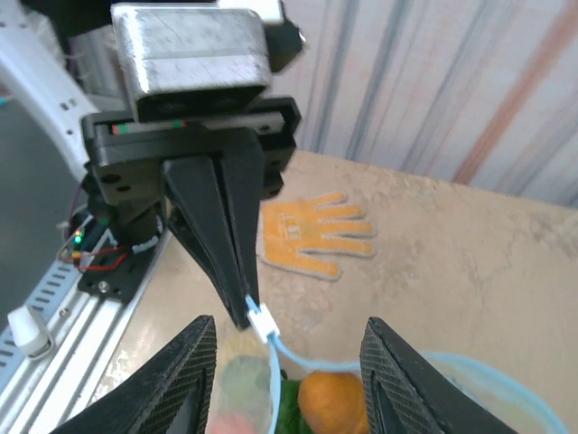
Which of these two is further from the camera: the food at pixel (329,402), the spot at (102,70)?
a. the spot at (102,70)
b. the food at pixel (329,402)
a
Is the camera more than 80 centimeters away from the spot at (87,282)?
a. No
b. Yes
a
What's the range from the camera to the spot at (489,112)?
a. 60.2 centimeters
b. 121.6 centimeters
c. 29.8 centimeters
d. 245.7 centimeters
a
